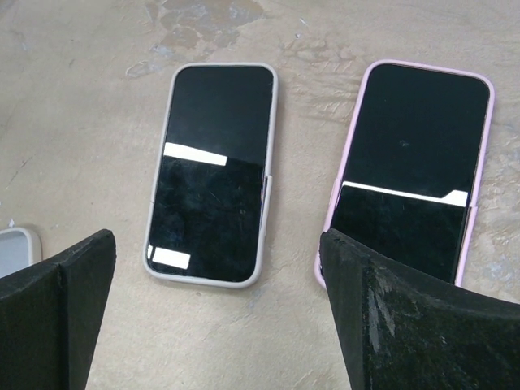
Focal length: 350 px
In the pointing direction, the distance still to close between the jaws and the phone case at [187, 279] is 1.5 cm.
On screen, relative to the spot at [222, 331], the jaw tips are higher.
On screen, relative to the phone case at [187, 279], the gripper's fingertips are higher.
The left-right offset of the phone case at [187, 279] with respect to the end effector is 1.9 cm left.
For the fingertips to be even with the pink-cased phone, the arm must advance 10.7 cm.
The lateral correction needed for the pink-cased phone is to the right.
